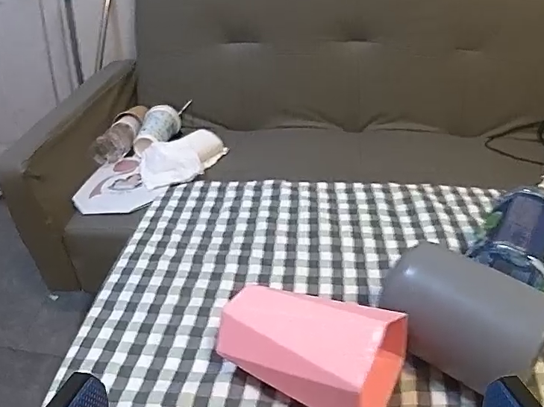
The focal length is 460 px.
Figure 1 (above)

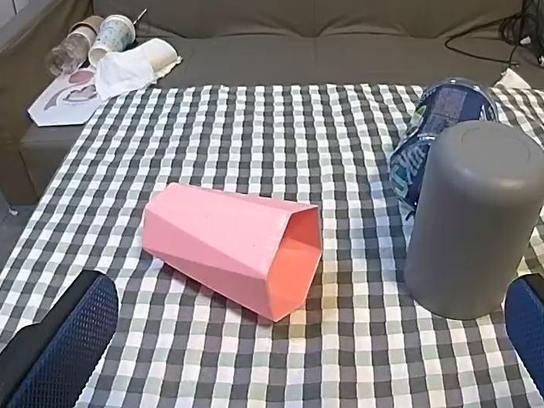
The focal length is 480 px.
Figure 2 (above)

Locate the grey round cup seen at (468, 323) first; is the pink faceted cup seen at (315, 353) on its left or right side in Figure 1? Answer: Left.
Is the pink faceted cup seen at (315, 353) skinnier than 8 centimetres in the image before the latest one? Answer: Yes.
